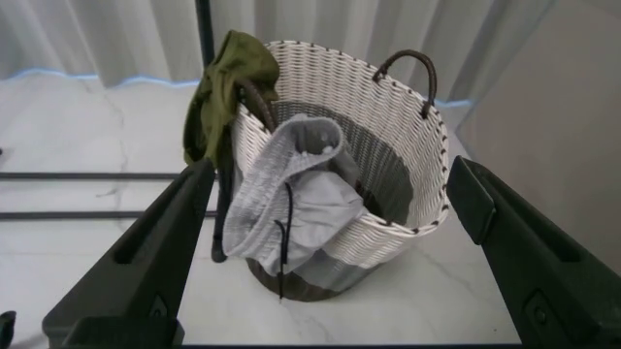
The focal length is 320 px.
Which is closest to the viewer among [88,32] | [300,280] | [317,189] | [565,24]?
[317,189]

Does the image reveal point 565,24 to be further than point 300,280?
Yes

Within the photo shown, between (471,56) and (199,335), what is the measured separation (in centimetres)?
134.0

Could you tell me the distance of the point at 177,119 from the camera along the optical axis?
1.136 metres

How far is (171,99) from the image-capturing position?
121.2 cm

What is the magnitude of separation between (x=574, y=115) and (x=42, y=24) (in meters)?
1.764

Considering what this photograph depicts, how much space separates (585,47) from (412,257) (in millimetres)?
722

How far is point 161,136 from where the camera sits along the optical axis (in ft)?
3.517

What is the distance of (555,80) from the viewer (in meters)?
0.888

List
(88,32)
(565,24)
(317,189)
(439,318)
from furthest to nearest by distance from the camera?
(88,32), (565,24), (439,318), (317,189)

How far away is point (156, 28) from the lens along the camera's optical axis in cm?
114.7

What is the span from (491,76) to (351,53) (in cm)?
59.2

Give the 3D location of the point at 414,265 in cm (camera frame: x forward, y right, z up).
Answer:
(84.6, 28.9, -24.6)

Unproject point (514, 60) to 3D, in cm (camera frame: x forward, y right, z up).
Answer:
(104.2, 69.6, 38.4)

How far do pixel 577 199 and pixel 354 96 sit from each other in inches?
25.53

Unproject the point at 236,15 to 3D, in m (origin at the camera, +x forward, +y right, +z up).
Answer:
(1.109, -0.255, 0.565)

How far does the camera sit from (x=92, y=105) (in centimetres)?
114.2

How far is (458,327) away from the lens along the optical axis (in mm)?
744

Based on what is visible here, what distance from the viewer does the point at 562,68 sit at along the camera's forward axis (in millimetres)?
873

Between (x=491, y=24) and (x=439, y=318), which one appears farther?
(x=491, y=24)

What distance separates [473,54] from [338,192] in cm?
118.3

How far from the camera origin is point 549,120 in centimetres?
89.0

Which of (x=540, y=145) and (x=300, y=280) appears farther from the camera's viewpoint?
(x=540, y=145)
